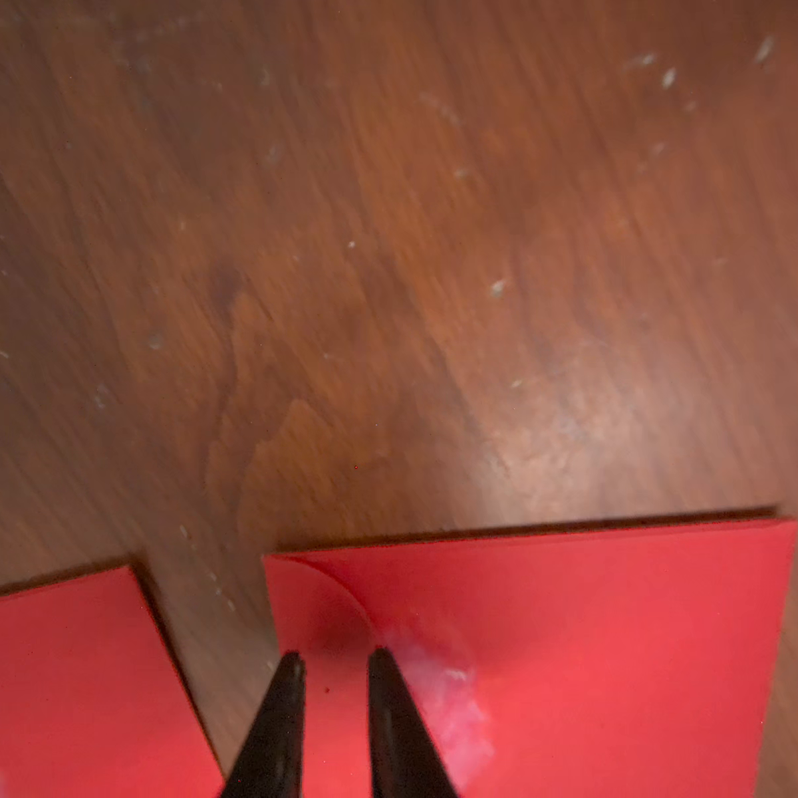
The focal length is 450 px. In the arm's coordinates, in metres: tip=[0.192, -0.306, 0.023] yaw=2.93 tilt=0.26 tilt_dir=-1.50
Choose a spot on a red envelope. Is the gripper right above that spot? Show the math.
Red envelope: pixel (586, 652)
Going straight down, the gripper lands at: (344, 630)
Offset right in the image ≈ 0.055 m
Offset up in the image ≈ -0.005 m
Image right, in the arm's axes = (cos(yaw), sin(yaw)) = (cos(2.93), sin(2.93)) = (-0.978, 0.210)
Image up, in the arm's axes = (-sin(yaw), cos(yaw)) = (-0.210, -0.978)
Move = offset right · image right + offset up · image up = 0.055 · (-0.978, 0.210) + (-0.005) · (-0.210, -0.978) = (-0.053, 0.016) m
New position = tip + move = (0.192, -0.306) + (-0.053, 0.016) = (0.139, -0.290) m
Distance to move = √((-0.053)² + 0.016²) = 0.055 m
Lined up (within 0.02 m)? 0.055 ≥ 0.02, so no
